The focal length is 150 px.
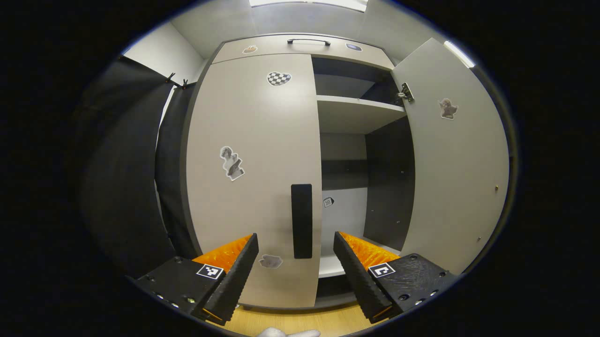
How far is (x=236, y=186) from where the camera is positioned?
0.226m

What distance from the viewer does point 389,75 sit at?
275 mm

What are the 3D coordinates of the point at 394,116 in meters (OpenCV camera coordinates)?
(0.245, -0.158, 0.303)

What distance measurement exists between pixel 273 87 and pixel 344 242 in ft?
0.948

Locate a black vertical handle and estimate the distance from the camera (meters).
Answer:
(301, 221), 0.215 meters

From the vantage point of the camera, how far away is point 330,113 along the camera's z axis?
12.85 inches

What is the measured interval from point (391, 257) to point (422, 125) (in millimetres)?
295

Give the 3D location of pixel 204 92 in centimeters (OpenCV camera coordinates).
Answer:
(-19.2, -18.1, 22.0)

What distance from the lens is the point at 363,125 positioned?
408mm

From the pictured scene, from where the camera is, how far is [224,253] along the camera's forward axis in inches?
3.76

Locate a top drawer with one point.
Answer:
[300,44]

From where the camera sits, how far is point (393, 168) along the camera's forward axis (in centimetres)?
36.3

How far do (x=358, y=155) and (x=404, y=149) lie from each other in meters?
0.233

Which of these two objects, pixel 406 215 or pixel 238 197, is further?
pixel 406 215

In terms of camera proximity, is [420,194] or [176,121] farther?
[176,121]

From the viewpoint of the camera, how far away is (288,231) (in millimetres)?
234

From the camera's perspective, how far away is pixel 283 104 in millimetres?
236

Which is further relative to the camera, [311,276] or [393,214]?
[393,214]

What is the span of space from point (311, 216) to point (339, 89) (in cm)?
47.5
